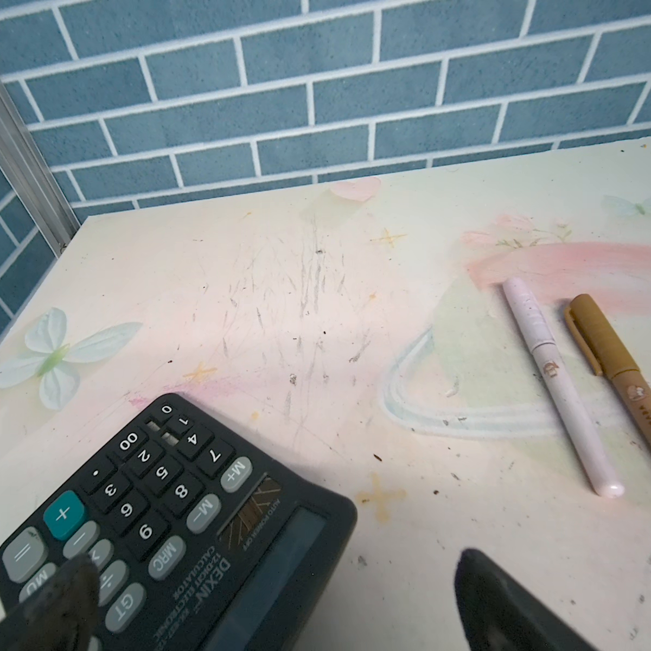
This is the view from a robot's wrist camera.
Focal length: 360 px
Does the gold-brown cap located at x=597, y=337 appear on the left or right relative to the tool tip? Right, that's it.
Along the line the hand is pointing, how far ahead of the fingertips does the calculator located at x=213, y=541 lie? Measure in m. 0.045 metres more.
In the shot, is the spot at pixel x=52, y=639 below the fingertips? Yes.
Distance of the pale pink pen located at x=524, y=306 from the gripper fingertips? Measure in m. 0.230 metres from the fingertips.
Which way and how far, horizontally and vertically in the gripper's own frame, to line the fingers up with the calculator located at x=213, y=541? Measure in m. Move 0.024 metres left and 0.047 metres down.
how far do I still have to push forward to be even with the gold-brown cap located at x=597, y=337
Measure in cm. Around 12.9 centimetres forward.
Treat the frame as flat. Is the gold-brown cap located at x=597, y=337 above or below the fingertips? In the frame, the gold-brown cap located at x=597, y=337 is above the fingertips.
